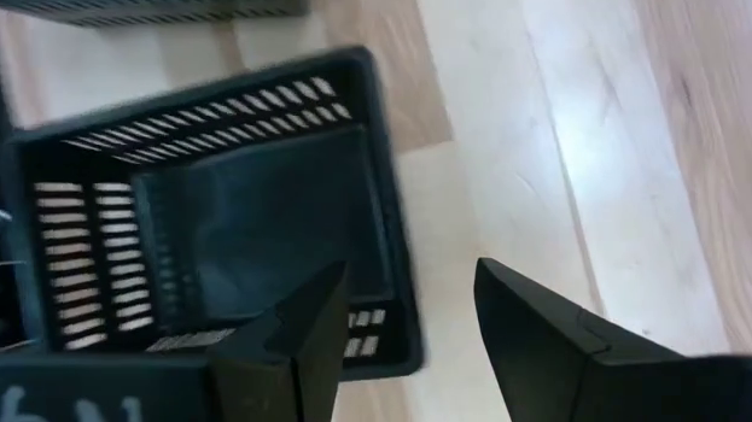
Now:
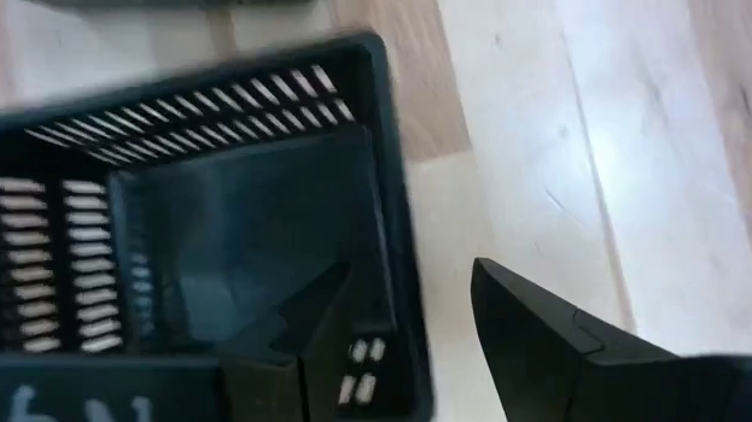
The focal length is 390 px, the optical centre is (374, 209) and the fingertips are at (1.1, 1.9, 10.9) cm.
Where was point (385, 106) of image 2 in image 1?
[377, 107]
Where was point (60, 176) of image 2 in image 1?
[94, 183]
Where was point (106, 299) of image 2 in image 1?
[137, 285]
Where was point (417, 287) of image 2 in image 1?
[409, 267]
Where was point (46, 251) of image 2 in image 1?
[86, 243]
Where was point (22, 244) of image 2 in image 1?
[66, 238]
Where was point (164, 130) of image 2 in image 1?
[182, 134]
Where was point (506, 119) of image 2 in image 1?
[483, 112]
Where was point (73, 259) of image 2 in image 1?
[107, 250]
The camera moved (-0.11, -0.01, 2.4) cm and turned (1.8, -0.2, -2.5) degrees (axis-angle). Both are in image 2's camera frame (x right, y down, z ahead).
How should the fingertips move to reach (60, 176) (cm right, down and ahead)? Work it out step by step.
Same point in image 1: (94, 183)
Lens distortion: small
With the camera's turn undone = (94, 183) rotated by (-1.8, 0.2, 2.5) degrees = (98, 183)
Shift in x = 98 − 60 = 38 px
Pixels from centre = 98 − 374 = -276 px
Depth = (focal length × move right − pixels from centre × move ahead) / shift = (390 × (-0.11) − (-276) × 2.4) / 38 = (-42.9 − (-662.4)) / 38 = 619.5 / 38 = 16.3 cm
Right of the camera ≈ -13.3 cm
Down from the camera ≈ -1.4 cm
Offset = (right, down, depth) − fingertips = (-13.3, -1.4, 16.3) − (1.1, 1.9, 10.9) = (-14.4, -3.3, 5.4) cm
Would closing now pinch that exact spot? no
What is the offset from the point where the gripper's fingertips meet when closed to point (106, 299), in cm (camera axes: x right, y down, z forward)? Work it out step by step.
Same point in image 1: (137, 285)
Lens distortion: small
With the camera's turn undone = (137, 285) rotated by (-1.8, 0.2, 2.5) degrees = (134, 287)
Shift in x = 134 − 106 = 28 px
Pixels from centre = 134 − 374 = -240 px
Depth = (focal length × move right − pixels from centre × move ahead) / shift = (390 × (-0.11) − (-240) × 2.4) / 28 = (-42.9 − (-576)) / 28 = 533.1 / 28 = 19.0 cm
Right of the camera = (x − centre x) × depth / focal length = (106 − 374) × 19.0 / 390 = -13.1 cm
Down from the camera = (y − centre y) × depth / focal length = (299 − 209) × 19.0 / 390 = 4.4 cm
Offset = (right, down, depth) − fingertips = (-13.1, 4.4, 19.0) − (1.1, 1.9, 10.9) = (-14.2, 2.5, 8.1) cm
Would closing now pinch that exact spot? no
